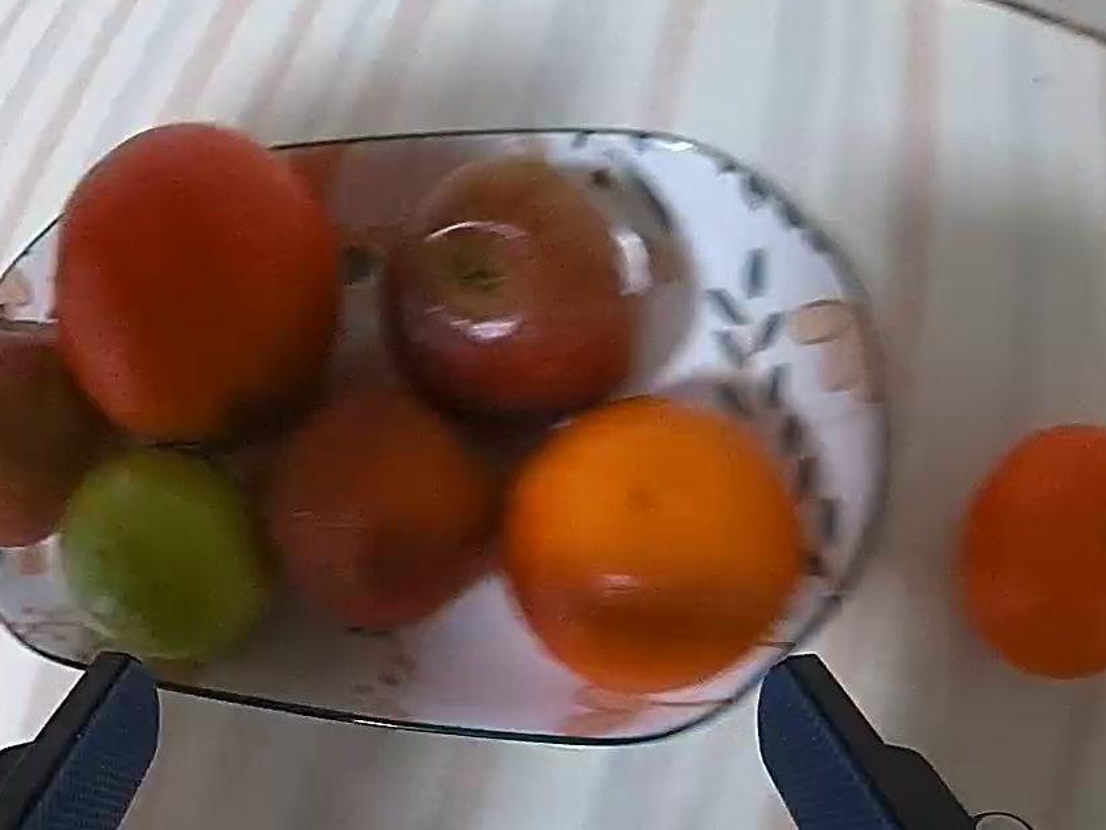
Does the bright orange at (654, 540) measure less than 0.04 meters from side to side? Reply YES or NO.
NO

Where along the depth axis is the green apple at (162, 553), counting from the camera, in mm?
I'd say 179 millimeters.

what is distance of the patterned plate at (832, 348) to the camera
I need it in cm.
Estimated at 18.7 centimeters.

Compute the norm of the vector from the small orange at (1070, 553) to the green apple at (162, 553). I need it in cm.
roughly 20.7 centimeters

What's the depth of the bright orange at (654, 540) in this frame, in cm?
15.2 centimeters from the camera.

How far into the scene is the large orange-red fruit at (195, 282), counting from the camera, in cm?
It's 17.4 centimeters away.

